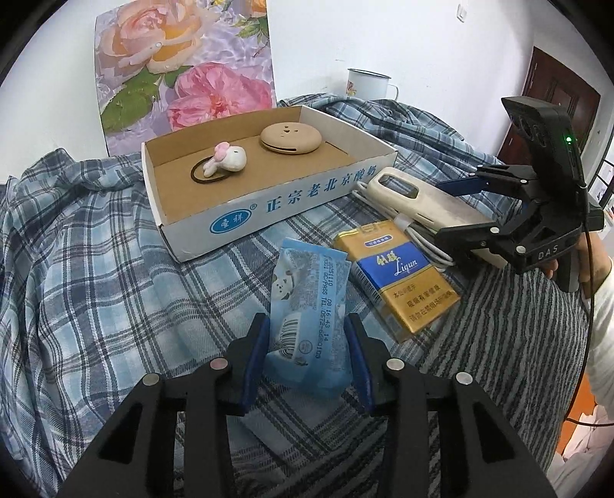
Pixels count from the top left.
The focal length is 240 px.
Compare the enamel mug located at [368, 82] with the light-blue tissue pack located at [307, 307]: which one is closer to the camera?
1. the light-blue tissue pack
2. the enamel mug
1. the light-blue tissue pack
Depth to the gold-and-blue cigarette pack located at [399, 276], please.
1. 7 cm
2. 15 cm
2. 15 cm
Please determine whether the shallow cardboard tray located at [269, 203] is closer to the camera than the round beige pouch located at [291, 139].
1. No
2. Yes
2. Yes
Can you tell how much farther the camera is from point [389, 170] than from point [225, 447]?
1. 17 cm
2. 26 cm
1. 17 cm
